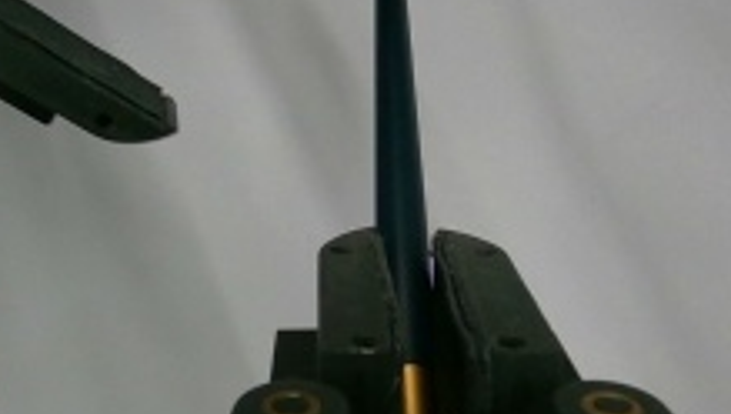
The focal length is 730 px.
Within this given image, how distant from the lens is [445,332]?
0.084m

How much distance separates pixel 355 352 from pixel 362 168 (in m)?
0.143

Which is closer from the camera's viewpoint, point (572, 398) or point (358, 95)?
point (572, 398)

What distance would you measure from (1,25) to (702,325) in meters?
0.169

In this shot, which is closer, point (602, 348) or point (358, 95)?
point (602, 348)

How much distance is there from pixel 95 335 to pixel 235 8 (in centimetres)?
11.4

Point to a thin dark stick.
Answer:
(395,81)

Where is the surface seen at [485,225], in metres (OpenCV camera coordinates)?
(0.033, 0.005, 0.201)

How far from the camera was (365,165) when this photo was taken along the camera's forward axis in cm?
21.2

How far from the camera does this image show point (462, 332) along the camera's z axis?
0.078 meters

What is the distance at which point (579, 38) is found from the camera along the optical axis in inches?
8.65

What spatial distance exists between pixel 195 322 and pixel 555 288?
9.8 cm

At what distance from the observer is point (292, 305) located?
19.8cm

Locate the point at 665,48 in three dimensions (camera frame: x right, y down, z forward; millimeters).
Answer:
(86, -46, 215)

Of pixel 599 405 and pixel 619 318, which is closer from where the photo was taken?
pixel 599 405

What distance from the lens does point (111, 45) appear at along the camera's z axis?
0.242 metres

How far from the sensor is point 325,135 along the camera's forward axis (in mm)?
218

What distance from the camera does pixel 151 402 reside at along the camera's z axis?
19.3 cm
